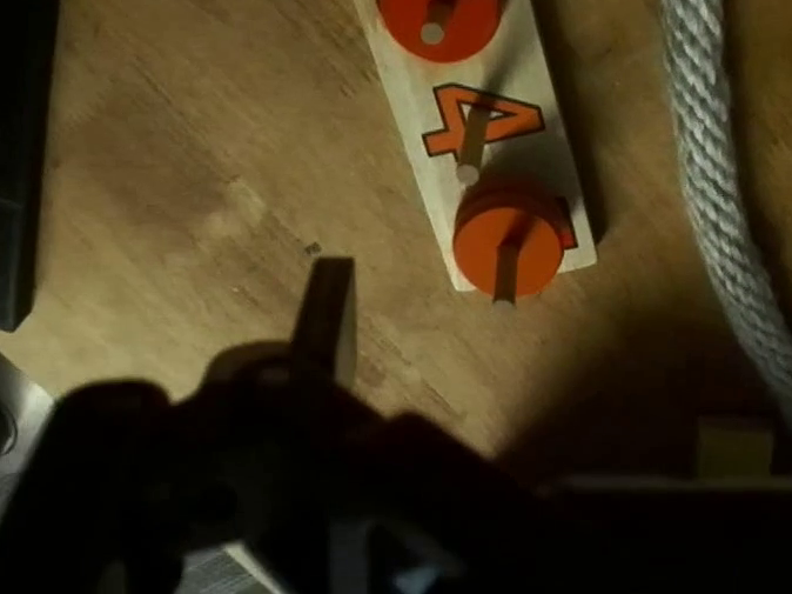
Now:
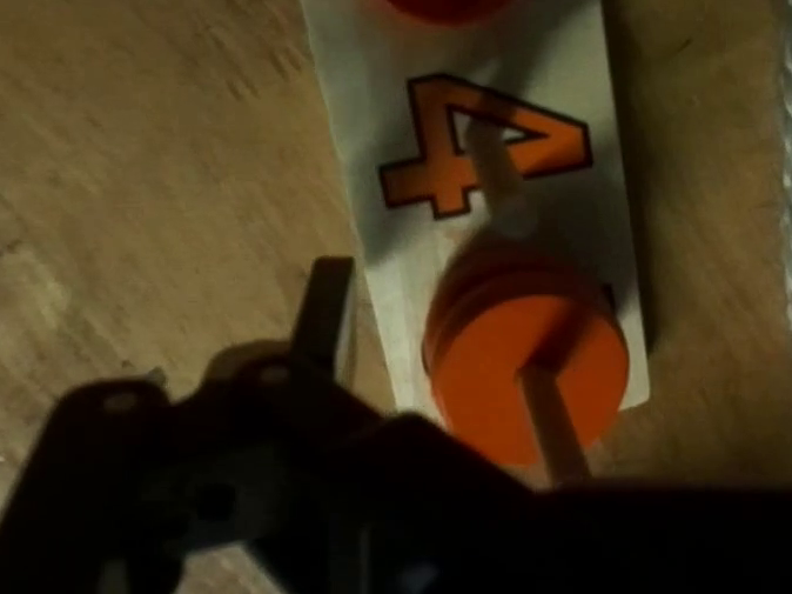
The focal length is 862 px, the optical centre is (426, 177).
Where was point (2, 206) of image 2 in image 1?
[227, 157]
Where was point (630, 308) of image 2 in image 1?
[578, 210]
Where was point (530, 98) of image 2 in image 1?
[505, 94]
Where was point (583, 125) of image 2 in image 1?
[537, 107]
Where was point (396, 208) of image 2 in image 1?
[433, 157]
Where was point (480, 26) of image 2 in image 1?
[470, 57]
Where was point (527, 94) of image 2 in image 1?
[502, 92]
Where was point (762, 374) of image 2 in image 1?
[680, 247]
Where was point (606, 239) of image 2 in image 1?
[559, 170]
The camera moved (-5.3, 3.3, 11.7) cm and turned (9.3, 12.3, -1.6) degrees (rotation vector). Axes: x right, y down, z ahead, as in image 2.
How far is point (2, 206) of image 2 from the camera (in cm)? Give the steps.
Match in image 1: (227, 157)
Lens distortion: small
Without the rotation = (227, 157) rotated by (-9.3, -12.3, 1.6) degrees = (14, 293)
Parallax in y = 293 - 206 = 87 px
Pixels from centre = 293 - 177 = 116 px
Depth = (focal length × move down - pixels from centre × move ahead) / parallax = (862 × 3.3 - 116 × 11.7) / 87 = (2844.6 - 1357.2) / 87 = 1487.4 / 87 = 17.1 cm
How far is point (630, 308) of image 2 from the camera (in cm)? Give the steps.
Match in image 1: (578, 210)
Lens distortion: small
Without the rotation = (578, 210) rotated by (-9.3, -12.3, 1.6) degrees = (389, 353)
Parallax in x = 389 - 630 = -241 px
Pixels from centre = 389 - 426 = -37 px
Depth = (focal length × move right - pixels from centre × move ahead) / parallax = (862 × (-5.3) - (-37) × 11.7) / (-241) = (-4568.6 - (-432.9)) / (-241) = -4135.7 / (-241) = 17.2 cm
